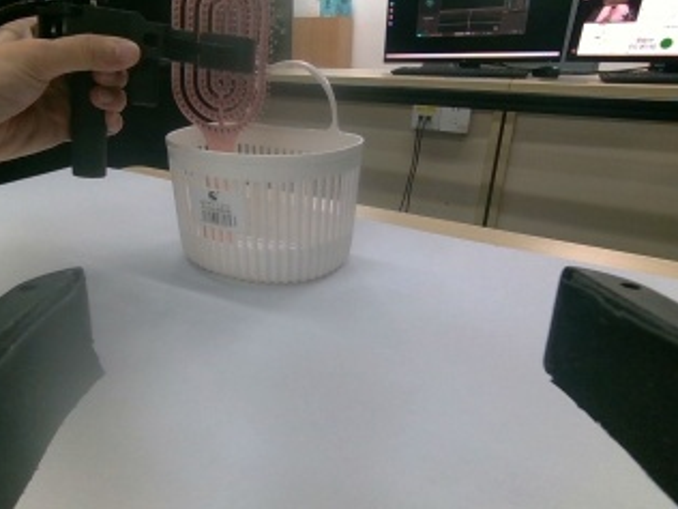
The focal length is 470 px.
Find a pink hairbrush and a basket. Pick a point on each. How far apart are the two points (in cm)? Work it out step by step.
Pink hairbrush: at (217, 95), depth ≈ 35.1 cm
Basket: at (264, 196), depth ≈ 32.0 cm
Difference in the image plane ≈ 8.8 cm
Depth difference = 35.1 − 32.0 = 3.1 cm
Total distance = √(difference in the image plane² + depth difference²) = √(8.8² + 3.1²) = 9.3 cm
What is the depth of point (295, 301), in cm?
33.3
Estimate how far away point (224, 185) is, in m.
0.326
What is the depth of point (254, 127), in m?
0.424
